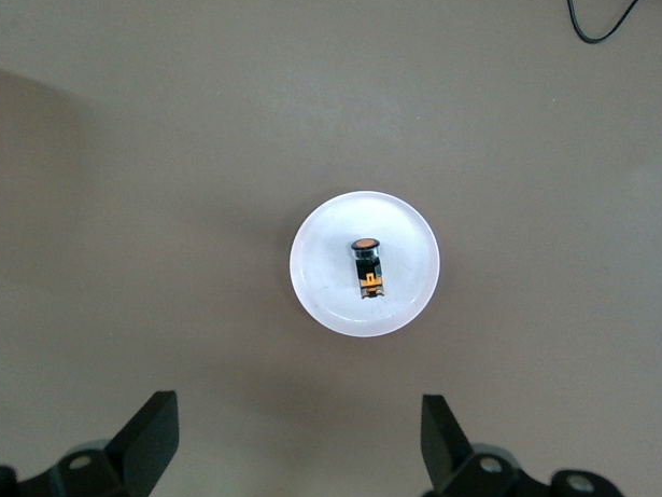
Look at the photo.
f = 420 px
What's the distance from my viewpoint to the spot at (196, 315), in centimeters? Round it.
The camera is 55 centimeters from the spot at (196, 315).
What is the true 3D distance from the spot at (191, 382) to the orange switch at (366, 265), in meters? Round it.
I'd say 0.29 meters.
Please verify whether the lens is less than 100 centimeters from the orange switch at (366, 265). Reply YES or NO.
YES.
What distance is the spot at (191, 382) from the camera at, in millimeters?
Approximately 567 millimeters.
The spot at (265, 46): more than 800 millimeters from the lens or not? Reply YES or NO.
NO.
